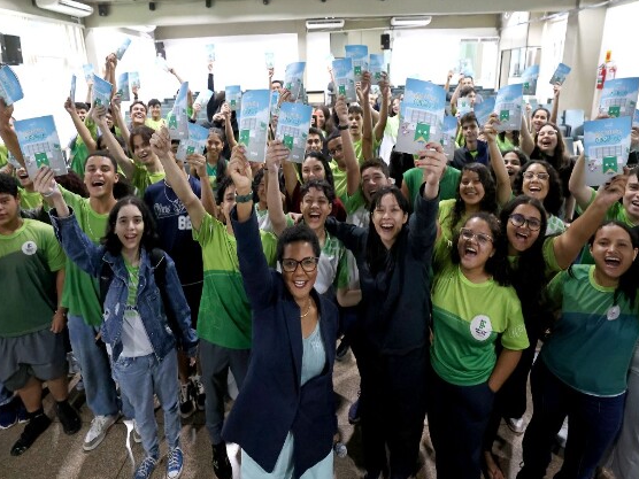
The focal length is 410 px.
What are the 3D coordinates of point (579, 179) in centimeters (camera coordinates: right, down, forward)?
(140, -33, 230)

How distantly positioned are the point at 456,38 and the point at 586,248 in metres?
13.4

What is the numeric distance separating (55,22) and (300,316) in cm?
1073

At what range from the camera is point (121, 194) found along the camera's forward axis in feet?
8.30

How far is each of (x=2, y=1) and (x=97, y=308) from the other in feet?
27.7

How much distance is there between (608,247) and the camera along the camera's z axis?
1.76 m

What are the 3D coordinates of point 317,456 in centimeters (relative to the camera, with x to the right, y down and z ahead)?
(-1, 84, 162)

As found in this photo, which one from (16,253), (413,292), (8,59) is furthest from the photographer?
(8,59)

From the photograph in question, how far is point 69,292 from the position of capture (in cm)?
228

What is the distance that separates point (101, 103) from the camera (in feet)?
9.30

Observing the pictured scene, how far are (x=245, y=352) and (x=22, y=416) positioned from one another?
181 centimetres

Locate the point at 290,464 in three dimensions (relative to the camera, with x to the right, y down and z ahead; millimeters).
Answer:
(-114, 854, 1591)

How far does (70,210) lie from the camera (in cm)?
196

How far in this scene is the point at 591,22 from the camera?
10.0 metres

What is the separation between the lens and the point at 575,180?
231 centimetres

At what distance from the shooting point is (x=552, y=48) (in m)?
11.5

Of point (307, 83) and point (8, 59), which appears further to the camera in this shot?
point (307, 83)

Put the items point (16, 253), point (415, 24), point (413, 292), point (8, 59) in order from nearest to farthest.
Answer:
1. point (413, 292)
2. point (16, 253)
3. point (8, 59)
4. point (415, 24)

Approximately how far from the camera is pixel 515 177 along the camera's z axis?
9.61 ft

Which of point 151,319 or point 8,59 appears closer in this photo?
point 151,319

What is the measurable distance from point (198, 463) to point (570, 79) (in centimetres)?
1201

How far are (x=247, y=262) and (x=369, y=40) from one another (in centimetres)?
1294

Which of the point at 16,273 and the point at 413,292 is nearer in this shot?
the point at 413,292
